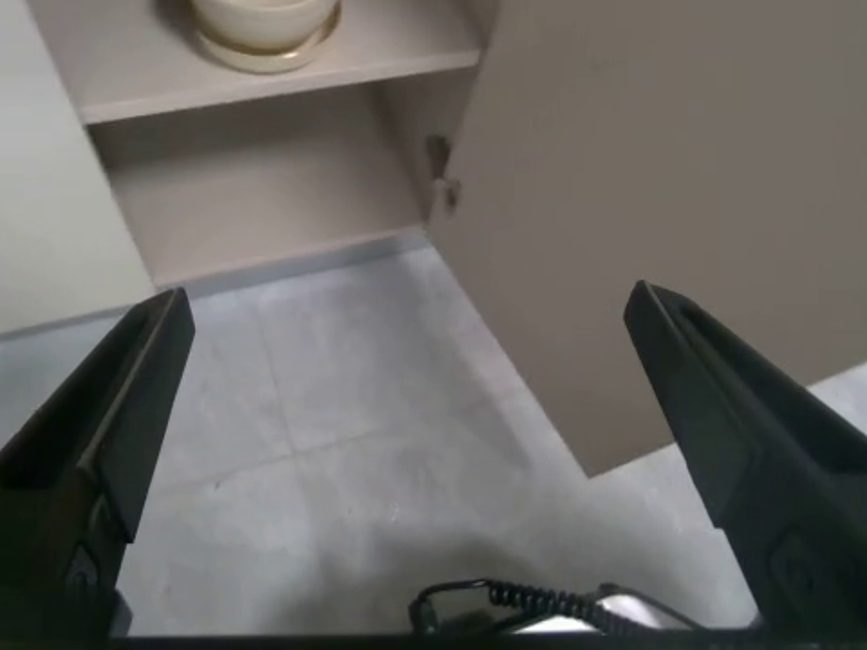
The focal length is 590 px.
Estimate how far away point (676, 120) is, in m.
0.399
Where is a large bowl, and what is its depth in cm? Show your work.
Pixel: (268, 26)
Edge pixels: (203, 26), (320, 26)
Apparent size = 320 - 203 = 117 px
Actual size ≈ 9.9 cm
Depth = focal length × actual size / apparent size = 590 × 9.9 / 117 = 49.9 cm
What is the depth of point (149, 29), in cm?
53.2
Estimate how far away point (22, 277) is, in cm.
63.6
